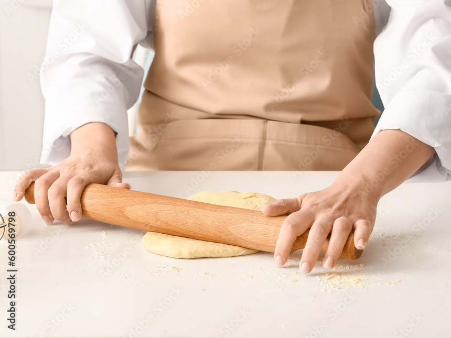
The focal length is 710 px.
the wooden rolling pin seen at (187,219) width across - 4 cm
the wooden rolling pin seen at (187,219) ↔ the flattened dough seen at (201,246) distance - 3 cm
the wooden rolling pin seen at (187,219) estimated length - 39 cm
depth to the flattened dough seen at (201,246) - 80 cm
